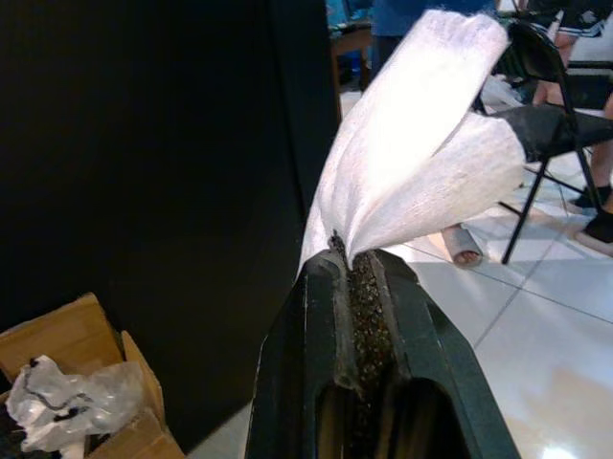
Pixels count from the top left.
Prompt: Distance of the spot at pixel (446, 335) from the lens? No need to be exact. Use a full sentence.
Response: In camera coordinates, the spot at pixel (446, 335) has a depth of 7 centimetres.

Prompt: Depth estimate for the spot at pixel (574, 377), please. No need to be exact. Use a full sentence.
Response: From the viewpoint of this photo, the spot at pixel (574, 377) is 90 centimetres away.

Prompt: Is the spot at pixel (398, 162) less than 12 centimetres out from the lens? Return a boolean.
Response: true

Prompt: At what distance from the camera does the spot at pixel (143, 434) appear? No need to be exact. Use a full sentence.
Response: Relative to the camera, the spot at pixel (143, 434) sits at a depth of 57 centimetres.

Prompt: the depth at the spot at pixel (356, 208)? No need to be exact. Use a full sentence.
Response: The spot at pixel (356, 208) sits 9 centimetres from the camera.

